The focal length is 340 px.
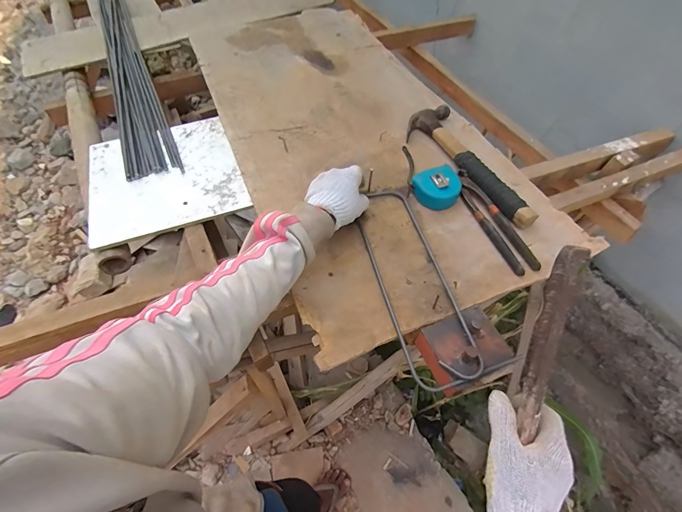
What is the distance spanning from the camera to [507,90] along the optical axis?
49.96 inches

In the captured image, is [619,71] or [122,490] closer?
[122,490]

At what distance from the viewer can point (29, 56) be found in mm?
876

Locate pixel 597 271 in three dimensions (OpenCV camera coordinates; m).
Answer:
(0.931, 0.058, 1.218)

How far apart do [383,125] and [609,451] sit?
4.899ft

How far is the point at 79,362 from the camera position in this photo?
0.25 meters

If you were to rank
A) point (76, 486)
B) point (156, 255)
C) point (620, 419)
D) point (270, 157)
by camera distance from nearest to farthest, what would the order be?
point (76, 486) → point (270, 157) → point (620, 419) → point (156, 255)

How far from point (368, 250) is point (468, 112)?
0.79 m

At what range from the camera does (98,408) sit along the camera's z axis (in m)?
0.22

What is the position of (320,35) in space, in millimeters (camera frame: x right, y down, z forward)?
(-59, -625, 959)

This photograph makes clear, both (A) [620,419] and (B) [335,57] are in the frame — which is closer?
(B) [335,57]

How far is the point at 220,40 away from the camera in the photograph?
0.89 metres

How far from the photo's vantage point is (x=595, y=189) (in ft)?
2.47

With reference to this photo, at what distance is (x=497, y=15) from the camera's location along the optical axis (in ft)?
3.96

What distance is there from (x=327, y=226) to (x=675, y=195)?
3.402 feet

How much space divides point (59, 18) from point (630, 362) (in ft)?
7.55

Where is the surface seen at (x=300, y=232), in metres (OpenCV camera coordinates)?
(-0.054, -0.032, 0.448)

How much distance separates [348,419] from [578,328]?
3.057ft

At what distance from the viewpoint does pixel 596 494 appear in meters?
1.41

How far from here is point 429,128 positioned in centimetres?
70.9

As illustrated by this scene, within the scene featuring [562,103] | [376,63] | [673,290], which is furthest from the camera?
[562,103]

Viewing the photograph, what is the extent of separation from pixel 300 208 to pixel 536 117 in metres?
1.12

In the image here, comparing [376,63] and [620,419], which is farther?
[620,419]
